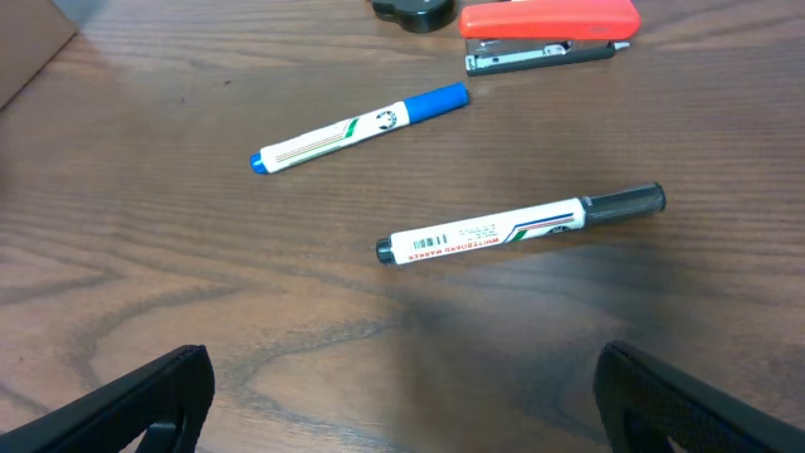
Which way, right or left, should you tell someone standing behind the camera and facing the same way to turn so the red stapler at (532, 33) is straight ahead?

right

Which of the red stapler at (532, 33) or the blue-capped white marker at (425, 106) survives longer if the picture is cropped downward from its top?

the blue-capped white marker

